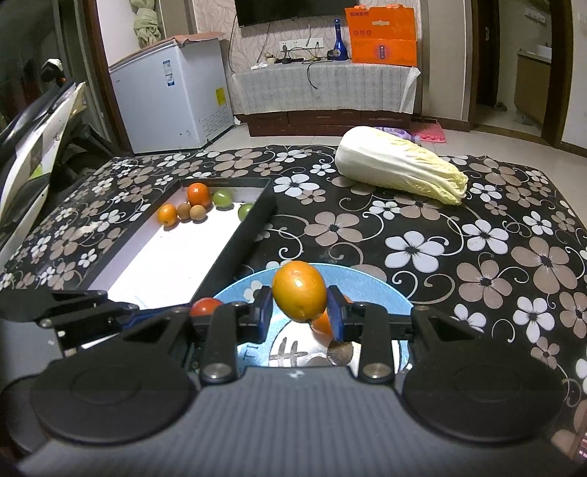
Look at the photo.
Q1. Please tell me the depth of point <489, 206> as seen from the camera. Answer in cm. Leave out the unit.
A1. 34.6

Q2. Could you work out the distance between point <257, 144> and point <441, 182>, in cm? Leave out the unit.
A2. 171.4

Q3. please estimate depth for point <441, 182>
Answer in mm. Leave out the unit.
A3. 344

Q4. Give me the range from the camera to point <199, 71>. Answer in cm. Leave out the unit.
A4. 170.7

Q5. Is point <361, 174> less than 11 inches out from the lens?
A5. No.

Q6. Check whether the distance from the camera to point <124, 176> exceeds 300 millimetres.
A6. Yes.

